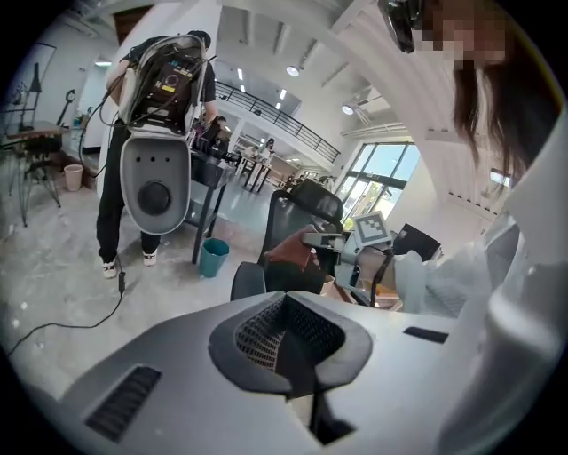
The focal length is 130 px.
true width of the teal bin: 7.4 in
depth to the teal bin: 37.0 in
